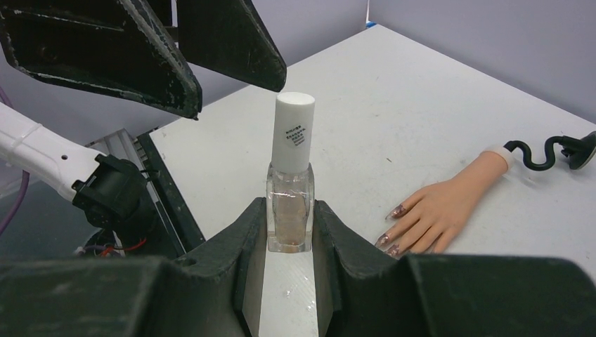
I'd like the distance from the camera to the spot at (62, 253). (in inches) 19.9 inches
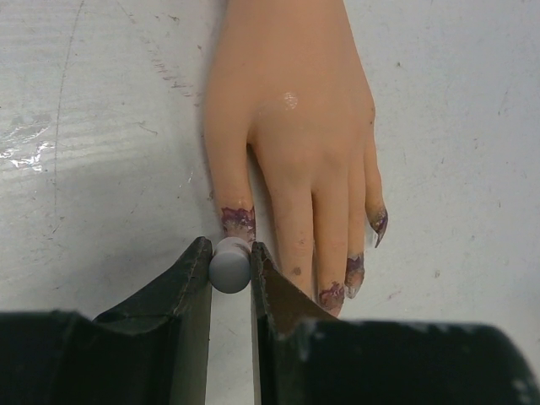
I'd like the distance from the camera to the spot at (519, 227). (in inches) 11.9 inches
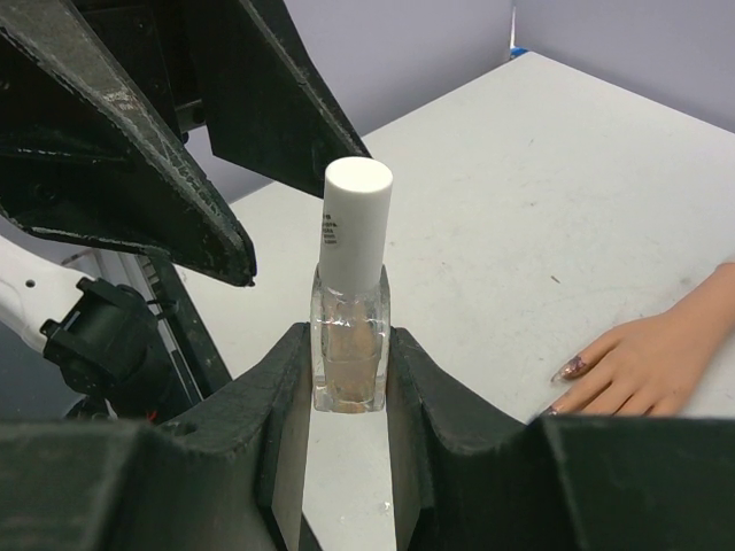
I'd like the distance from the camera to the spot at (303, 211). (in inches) 27.2 inches
